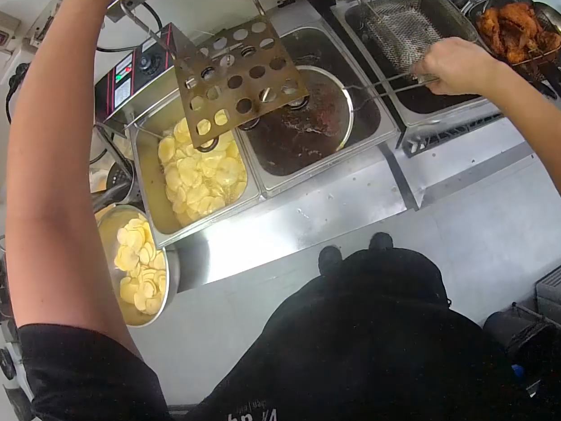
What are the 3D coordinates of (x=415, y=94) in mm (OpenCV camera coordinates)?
(323, -285, 570)

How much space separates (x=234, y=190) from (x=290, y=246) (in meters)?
0.187

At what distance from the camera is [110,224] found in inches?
29.29

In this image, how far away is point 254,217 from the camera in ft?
2.162

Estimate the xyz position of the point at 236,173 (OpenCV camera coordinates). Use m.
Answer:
(-0.097, -0.082, 0.612)

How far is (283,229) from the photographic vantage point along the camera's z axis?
649mm

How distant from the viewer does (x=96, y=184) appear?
78.5cm

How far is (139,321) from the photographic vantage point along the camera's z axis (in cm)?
72.1

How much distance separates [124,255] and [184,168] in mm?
350

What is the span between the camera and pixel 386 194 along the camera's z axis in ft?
1.916

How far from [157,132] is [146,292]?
0.451 m

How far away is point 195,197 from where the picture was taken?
0.640 metres

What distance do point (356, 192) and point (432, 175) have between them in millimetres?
202

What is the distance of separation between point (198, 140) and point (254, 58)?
149 mm

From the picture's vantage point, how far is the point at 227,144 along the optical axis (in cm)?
62.6

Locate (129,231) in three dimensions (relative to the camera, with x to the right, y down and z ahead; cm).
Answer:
(-45.3, 5.7, 74.0)

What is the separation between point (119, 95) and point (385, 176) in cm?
63.7

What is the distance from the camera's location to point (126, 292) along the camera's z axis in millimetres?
717
